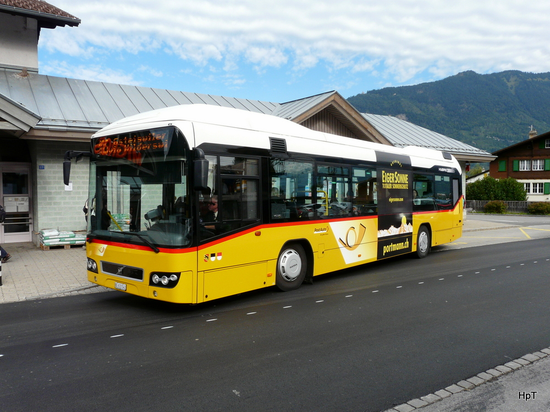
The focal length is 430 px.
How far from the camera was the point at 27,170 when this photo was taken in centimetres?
1448

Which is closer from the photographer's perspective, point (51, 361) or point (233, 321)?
point (51, 361)

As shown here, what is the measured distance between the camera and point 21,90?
14.7m

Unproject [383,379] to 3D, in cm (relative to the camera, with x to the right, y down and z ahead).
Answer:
(104, 167, 417)

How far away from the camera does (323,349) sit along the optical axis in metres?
5.02

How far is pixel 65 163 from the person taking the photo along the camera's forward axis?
684cm

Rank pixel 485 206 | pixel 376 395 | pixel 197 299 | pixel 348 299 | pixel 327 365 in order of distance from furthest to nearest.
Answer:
pixel 485 206, pixel 348 299, pixel 197 299, pixel 327 365, pixel 376 395

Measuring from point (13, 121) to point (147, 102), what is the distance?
6417 millimetres

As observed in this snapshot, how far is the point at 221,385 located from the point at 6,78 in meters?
15.8

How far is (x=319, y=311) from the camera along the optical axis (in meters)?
6.67

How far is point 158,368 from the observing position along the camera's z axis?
4.49 metres

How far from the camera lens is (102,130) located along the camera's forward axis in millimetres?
7133

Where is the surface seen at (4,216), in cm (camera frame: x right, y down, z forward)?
(-649, 24, 1044)

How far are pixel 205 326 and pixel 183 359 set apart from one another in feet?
4.05

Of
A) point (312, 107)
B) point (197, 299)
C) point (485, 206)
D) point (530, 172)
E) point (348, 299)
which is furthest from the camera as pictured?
point (530, 172)

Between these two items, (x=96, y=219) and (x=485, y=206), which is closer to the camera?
(x=96, y=219)

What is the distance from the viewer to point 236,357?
478 cm

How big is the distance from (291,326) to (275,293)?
2.04 metres

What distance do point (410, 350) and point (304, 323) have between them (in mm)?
1567

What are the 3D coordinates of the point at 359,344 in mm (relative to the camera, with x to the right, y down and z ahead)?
(1007, 1650, 5188)

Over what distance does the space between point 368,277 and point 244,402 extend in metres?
6.40

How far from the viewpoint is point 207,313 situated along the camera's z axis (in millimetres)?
6633
